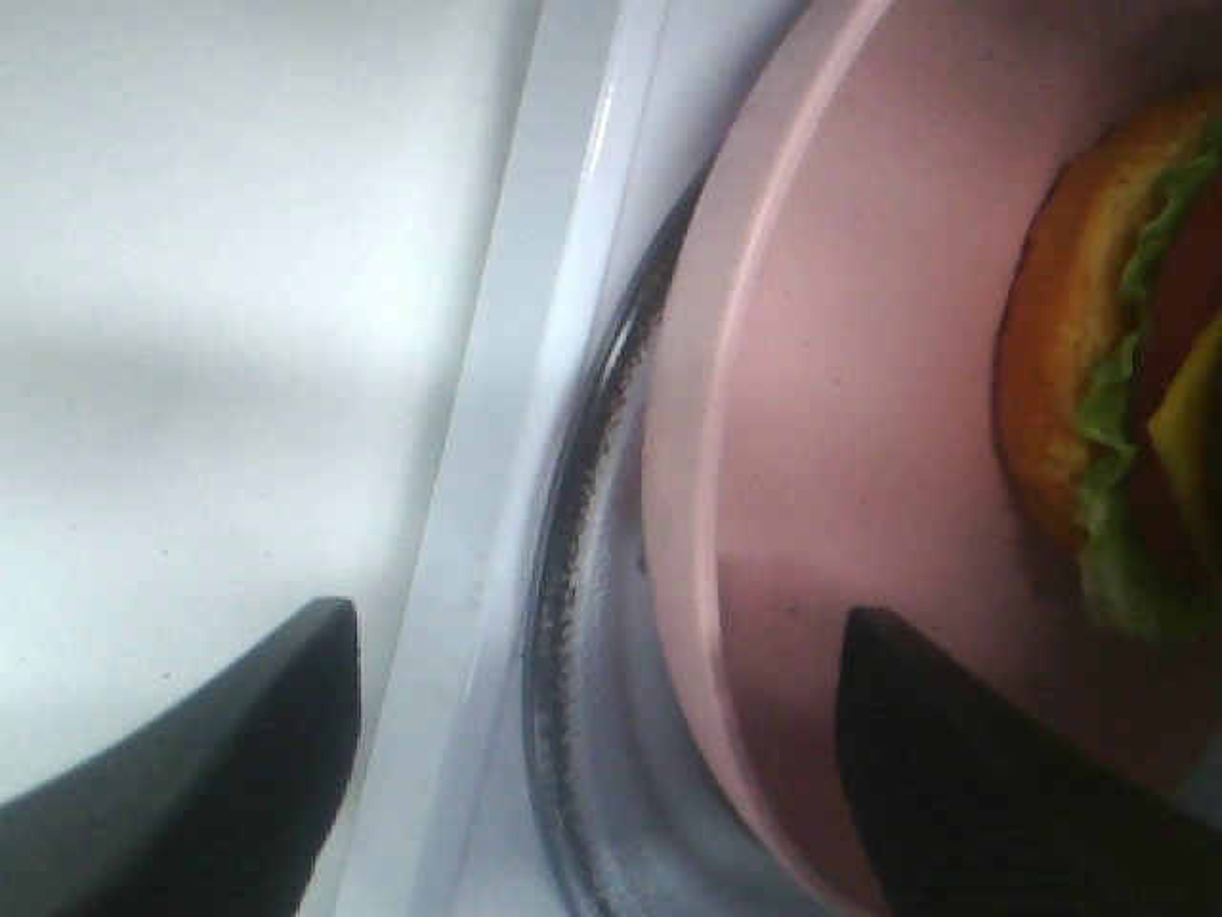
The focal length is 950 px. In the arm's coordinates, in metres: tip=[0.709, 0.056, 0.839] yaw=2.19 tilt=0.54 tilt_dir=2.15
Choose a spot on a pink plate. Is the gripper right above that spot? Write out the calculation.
Pink plate: pixel (860, 383)
Going straight down, the gripper lands at: (474, 534)
Gap right in the image ≈ 0.073 m
Gap up in the image ≈ 0.015 m
Image right, in the arm's axes = (cos(yaw), sin(yaw)) = (cos(2.19), sin(2.19)) = (-0.580, 0.814)
Image up, in the arm's axes = (-sin(yaw), cos(yaw)) = (-0.814, -0.580)
Move = gap right · image right + gap up · image up = 0.073 · (-0.580, 0.814) + 0.015 · (-0.814, -0.580) = (-0.055, 0.051) m
Goal = tip + move = (0.709, 0.056) + (-0.055, 0.051) = (0.654, 0.107) m
Length of the move = √((-0.055)² + 0.051²) = 0.075 m
Lined up (within 0.02 m)? 0.075 ≥ 0.02, so no
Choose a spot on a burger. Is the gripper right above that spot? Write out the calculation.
Burger: pixel (1127, 383)
Going straight down, the gripper lands at: (474, 534)
Gap right in the image ≈ 0.106 m
Gap up in the image ≈ 0.019 m
Image right, in the arm's axes = (cos(yaw), sin(yaw)) = (cos(2.19), sin(2.19)) = (-0.580, 0.814)
Image up, in the arm's axes = (-sin(yaw), cos(yaw)) = (-0.814, -0.580)
Move = gap right · image right + gap up · image up = 0.106 · (-0.580, 0.814) + 0.019 · (-0.814, -0.580) = (-0.077, 0.075) m
Goal = tip + move = (0.709, 0.056) + (-0.077, 0.075) = (0.632, 0.131) m
Length of the move = √((-0.077)² + 0.075²) = 0.107 m
Lined up (within 0.02 m)? 0.107 ≥ 0.02, so no
